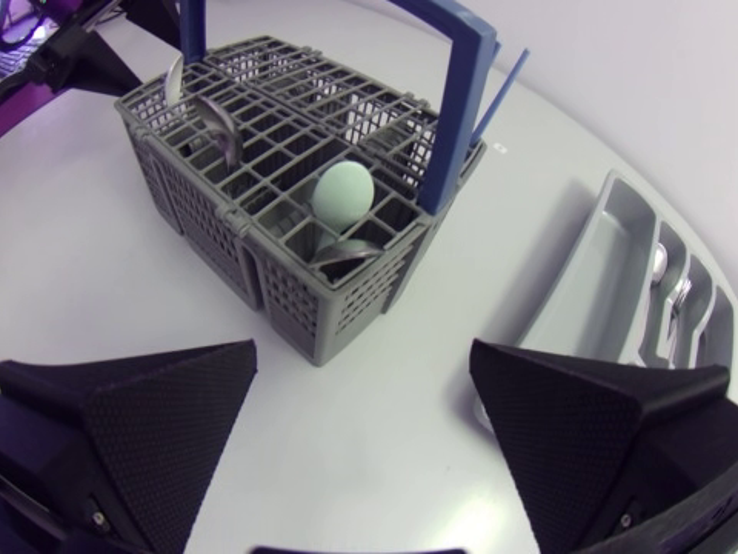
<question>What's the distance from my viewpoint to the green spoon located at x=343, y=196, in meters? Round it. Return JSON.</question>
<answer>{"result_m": 0.15}</answer>
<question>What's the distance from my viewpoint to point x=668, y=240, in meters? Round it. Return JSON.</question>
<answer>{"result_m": 0.33}</answer>
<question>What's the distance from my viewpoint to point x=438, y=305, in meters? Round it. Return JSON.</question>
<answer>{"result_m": 0.28}</answer>
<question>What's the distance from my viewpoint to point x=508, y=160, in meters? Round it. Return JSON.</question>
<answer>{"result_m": 0.40}</answer>
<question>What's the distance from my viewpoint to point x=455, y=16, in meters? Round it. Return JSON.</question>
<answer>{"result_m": 0.09}</answer>
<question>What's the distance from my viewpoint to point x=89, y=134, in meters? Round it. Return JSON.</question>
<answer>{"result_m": 0.31}</answer>
